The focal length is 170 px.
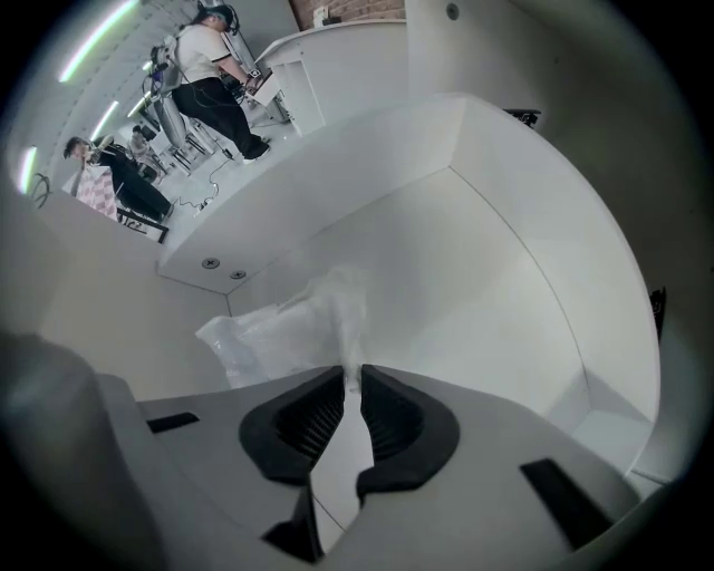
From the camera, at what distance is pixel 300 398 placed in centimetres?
6.3

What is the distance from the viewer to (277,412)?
5.3 cm

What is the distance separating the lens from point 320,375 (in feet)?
0.29

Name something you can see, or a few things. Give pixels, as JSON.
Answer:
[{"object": "drawer", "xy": [479, 279]}]

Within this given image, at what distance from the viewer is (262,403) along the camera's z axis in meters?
0.06

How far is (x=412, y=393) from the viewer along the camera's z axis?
0.215 ft

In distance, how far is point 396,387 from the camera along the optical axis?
7.2 cm

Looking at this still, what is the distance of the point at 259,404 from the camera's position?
0.179 feet
